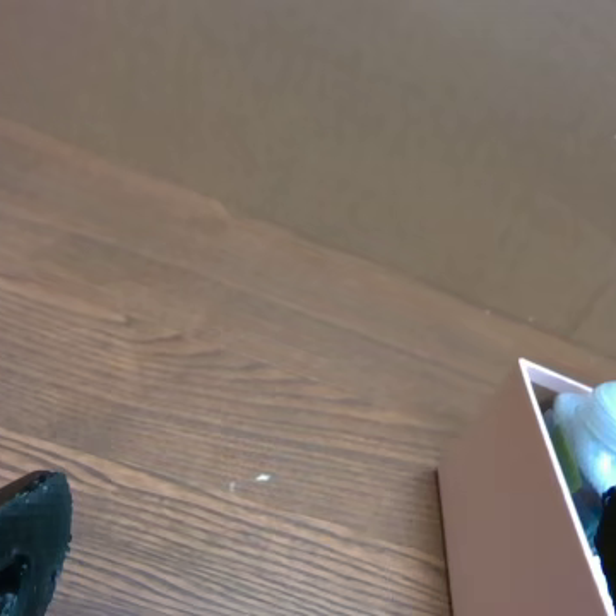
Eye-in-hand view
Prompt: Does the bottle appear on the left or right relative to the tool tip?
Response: To center on the bottle, the arm must translate right.

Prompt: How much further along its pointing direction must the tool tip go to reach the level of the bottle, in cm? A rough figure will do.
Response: In the pointing direction, the distance still to close between the jaws and the bottle is 15 cm.

